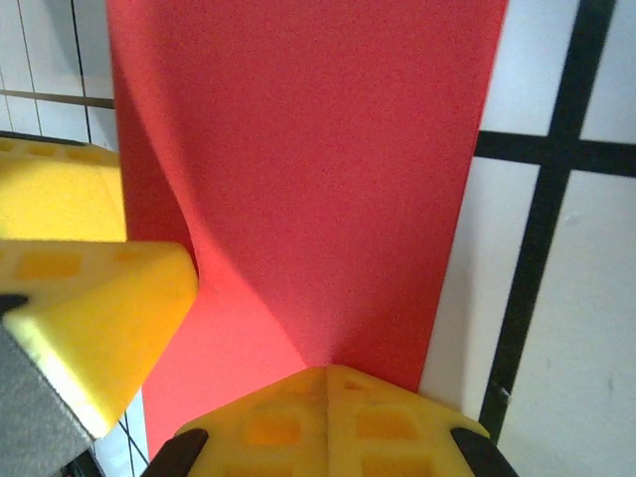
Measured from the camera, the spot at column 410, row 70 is 6.3 cm away.
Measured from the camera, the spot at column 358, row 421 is 6.8 cm away.
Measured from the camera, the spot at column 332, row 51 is 7.1 cm away.
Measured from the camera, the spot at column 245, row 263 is 10.0 cm away.
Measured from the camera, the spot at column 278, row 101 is 8.1 cm away.
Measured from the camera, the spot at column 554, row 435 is 6.0 cm away.
